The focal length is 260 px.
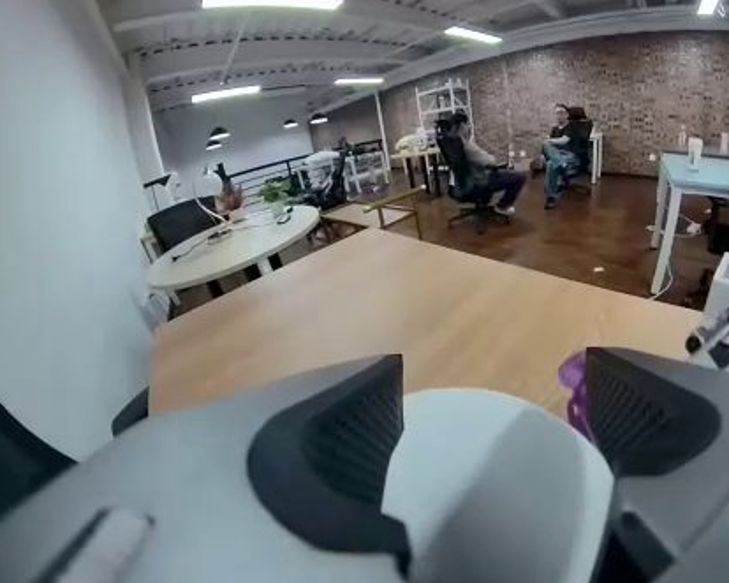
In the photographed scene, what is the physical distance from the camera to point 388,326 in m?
0.543

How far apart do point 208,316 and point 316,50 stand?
4.537m

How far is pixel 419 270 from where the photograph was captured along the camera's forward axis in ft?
2.257

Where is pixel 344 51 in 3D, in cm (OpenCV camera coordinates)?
(-57.7, -390.1, 338.2)

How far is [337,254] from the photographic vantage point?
889mm

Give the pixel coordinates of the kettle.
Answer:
(485,490)

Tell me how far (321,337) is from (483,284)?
0.370 m

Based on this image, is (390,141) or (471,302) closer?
(471,302)

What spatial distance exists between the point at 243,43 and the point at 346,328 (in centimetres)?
446.0

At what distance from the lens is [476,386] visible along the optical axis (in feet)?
1.242

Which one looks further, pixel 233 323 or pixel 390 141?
pixel 390 141

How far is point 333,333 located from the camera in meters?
0.570

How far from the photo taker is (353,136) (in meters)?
4.656

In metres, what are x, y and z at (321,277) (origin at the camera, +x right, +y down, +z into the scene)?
(-0.124, -0.039, 0.780)

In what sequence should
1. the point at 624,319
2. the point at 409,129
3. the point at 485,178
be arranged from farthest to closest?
the point at 409,129 → the point at 485,178 → the point at 624,319

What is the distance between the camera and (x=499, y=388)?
1.180ft

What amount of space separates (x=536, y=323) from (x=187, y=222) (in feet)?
6.345

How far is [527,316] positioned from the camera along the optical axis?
44.9 centimetres
